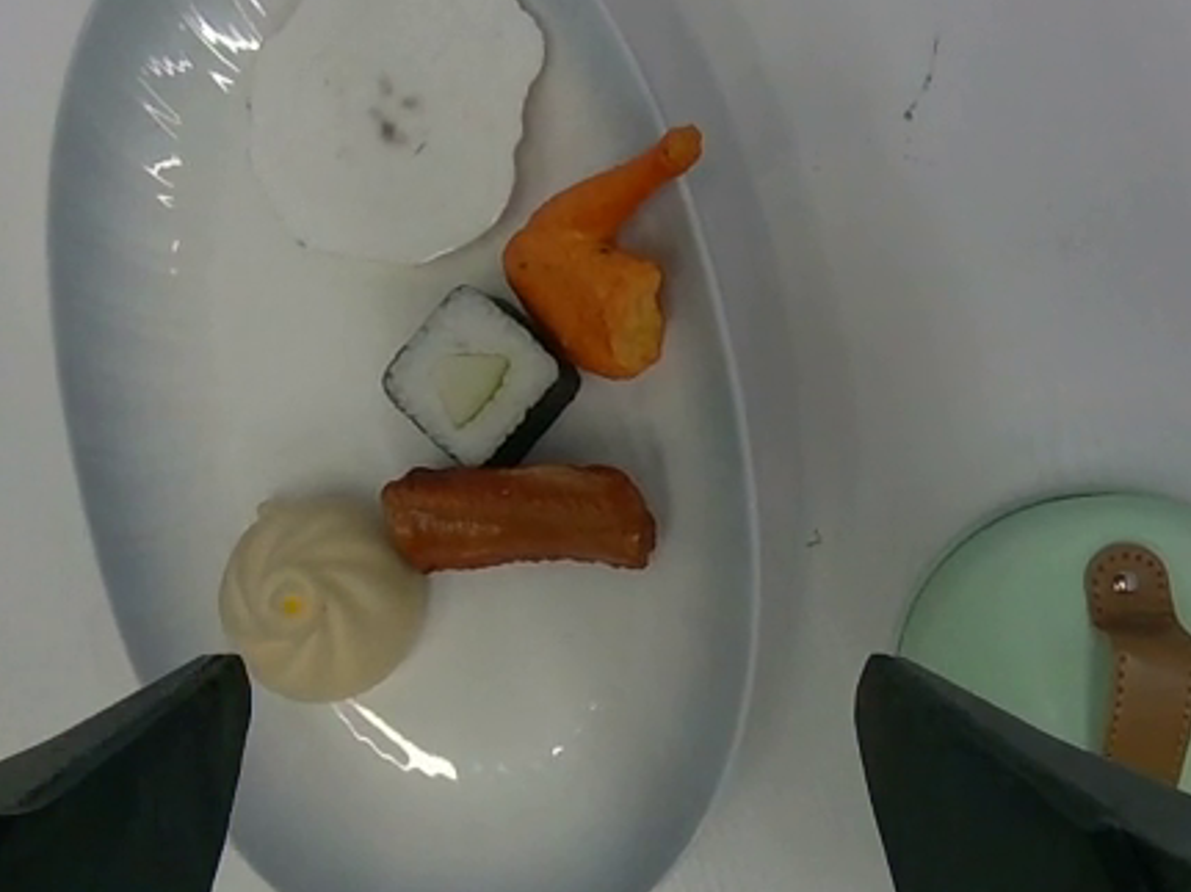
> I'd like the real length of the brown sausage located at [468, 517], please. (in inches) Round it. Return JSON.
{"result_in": 3}
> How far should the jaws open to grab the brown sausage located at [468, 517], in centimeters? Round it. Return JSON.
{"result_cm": 3}
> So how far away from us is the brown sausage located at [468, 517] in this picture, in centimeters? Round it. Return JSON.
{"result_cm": 30}
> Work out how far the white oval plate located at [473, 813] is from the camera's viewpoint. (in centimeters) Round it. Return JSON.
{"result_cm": 33}
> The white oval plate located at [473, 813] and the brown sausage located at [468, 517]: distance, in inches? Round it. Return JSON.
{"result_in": 4}
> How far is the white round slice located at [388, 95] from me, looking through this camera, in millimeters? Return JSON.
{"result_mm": 307}
